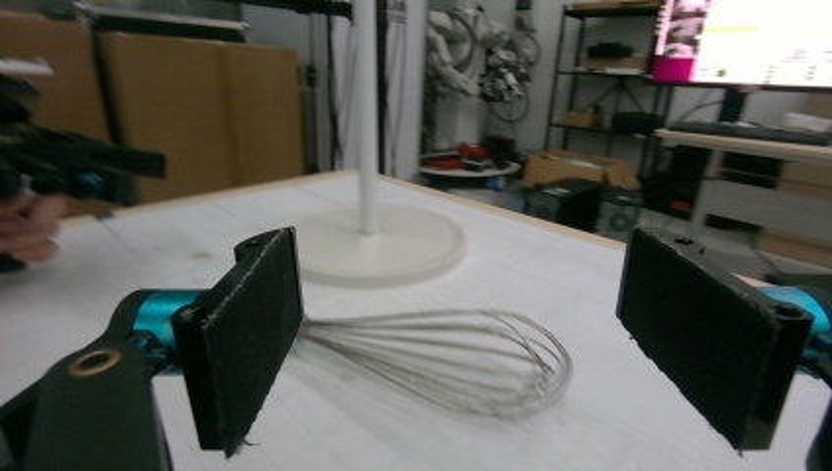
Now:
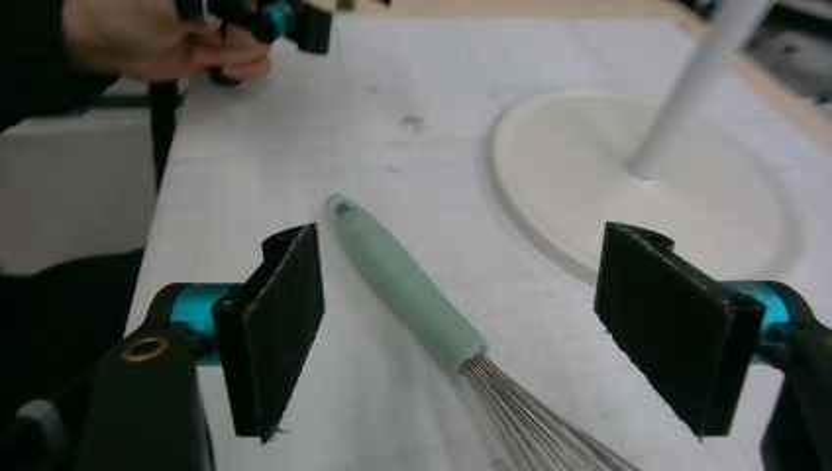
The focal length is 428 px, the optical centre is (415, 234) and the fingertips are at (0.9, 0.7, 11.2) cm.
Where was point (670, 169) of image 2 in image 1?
[385, 228]
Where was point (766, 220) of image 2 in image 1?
[443, 234]
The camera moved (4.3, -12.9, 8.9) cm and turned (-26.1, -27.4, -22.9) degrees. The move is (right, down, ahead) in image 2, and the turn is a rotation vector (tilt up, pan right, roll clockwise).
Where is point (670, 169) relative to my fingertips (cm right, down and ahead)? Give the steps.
Match in image 1: (385, 228)
Lens distortion: small
With the camera's turn undone = (385, 228) rotated by (26.1, 27.4, 22.9) degrees = (661, 41)
Shift in y = 41 - 169 = -128 px
Pixels from centre = 41 - 234 = -193 px
Depth = (focal length × move down - pixels from centre × move ahead) / shift = (428 × (-12.9) - (-193) × 8.9) / (-128) = (-5521.2 - (-1717.7)) / (-128) = -3803.5 / (-128) = 29.7 cm
Right of the camera = (x - centre x) × depth / focal length = (670 - 415) × 29.7 / 428 = 17.7 cm
Down from the camera = (y - centre y) × depth / focal length = (169 - 234) × 29.7 / 428 = -4.5 cm
From the fingertips = (right, down, depth) - fingertips = (17.7, -4.5, 29.7) - (0.9, 0.7, 11.2) = (16.8, -5.2, 18.5) cm
Between the fingers? no
